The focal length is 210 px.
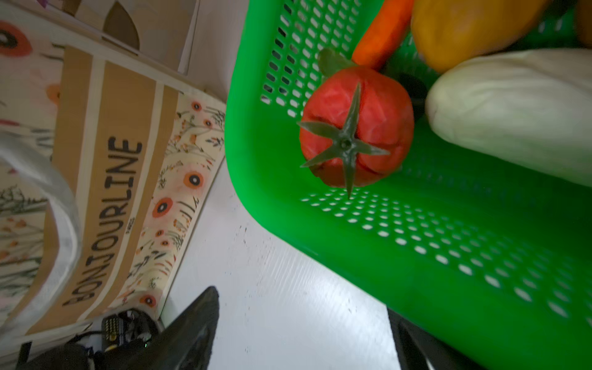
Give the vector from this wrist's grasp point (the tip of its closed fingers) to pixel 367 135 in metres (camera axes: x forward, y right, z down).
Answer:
(0.018, 0.035, -0.073)

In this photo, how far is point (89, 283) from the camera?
0.854 ft

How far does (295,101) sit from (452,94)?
103mm

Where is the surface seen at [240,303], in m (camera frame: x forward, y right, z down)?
(0.249, -0.076, 0.140)

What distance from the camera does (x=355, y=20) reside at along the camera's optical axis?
7.04 inches

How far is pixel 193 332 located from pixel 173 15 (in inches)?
22.93

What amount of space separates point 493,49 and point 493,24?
12mm

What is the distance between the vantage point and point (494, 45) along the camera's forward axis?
4.02 inches

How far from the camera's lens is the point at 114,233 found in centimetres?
25.6

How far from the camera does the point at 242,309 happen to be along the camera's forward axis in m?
0.25

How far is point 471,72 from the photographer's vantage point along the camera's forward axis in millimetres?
98

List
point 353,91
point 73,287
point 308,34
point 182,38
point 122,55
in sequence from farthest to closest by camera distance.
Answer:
point 182,38
point 73,287
point 122,55
point 308,34
point 353,91

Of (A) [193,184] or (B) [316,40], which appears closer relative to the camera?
(B) [316,40]

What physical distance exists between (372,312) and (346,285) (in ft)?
0.09

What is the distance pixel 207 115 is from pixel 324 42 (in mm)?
177

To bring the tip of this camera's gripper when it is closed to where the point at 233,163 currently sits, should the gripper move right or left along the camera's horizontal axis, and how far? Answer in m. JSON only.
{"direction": "left", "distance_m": 0.046}

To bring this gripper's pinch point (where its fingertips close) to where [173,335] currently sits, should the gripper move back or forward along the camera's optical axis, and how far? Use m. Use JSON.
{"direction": "back", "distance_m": 0.030}

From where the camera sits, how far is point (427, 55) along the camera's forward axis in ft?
0.40

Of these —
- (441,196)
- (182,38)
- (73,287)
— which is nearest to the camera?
(441,196)

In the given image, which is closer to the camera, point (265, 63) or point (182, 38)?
point (265, 63)

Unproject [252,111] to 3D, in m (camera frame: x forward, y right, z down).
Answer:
(0.147, -0.036, -0.046)

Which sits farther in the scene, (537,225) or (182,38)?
(182,38)

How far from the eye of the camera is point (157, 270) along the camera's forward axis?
339 millimetres

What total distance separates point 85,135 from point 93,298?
21.8 centimetres

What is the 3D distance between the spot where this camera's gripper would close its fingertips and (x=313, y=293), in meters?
0.11

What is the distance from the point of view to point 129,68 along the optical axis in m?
0.20

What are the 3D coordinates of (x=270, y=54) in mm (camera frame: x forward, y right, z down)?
(147, -23, -83)
